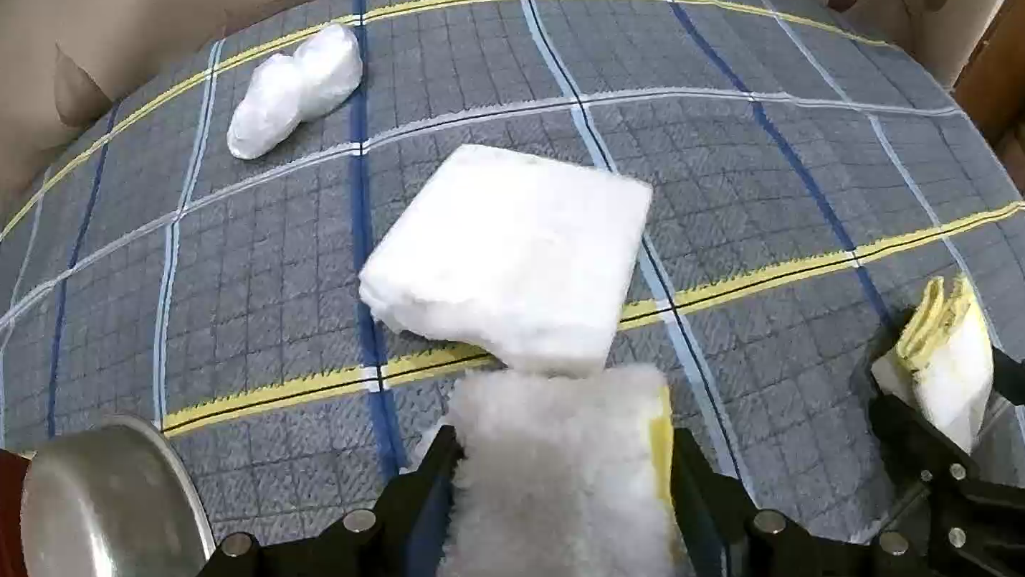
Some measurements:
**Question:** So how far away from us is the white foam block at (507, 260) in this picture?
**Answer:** 12.3 cm

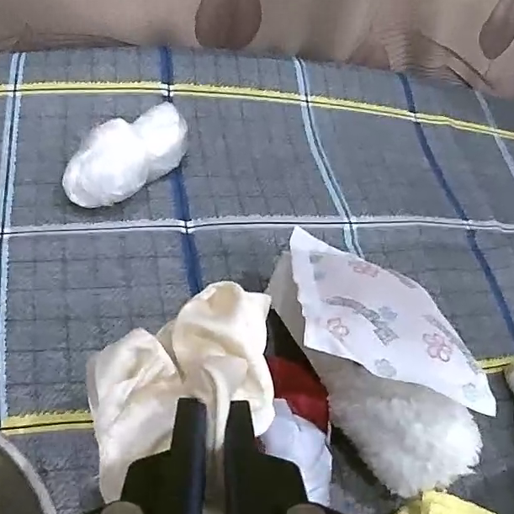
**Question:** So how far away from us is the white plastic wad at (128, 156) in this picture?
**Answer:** 26.9 cm

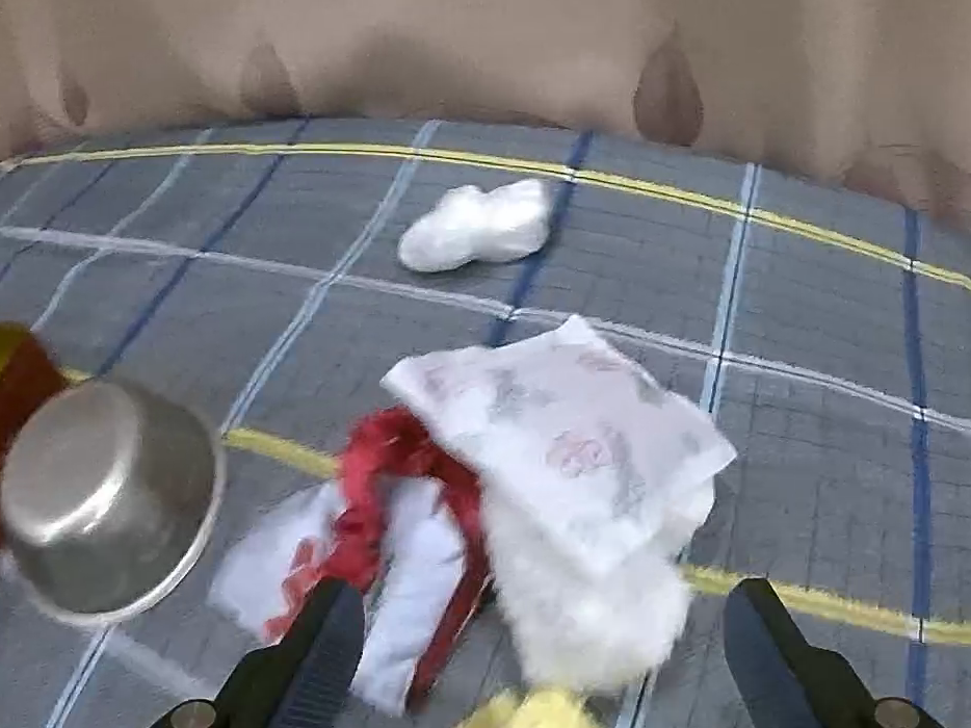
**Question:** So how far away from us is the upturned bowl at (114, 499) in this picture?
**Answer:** 20.8 cm

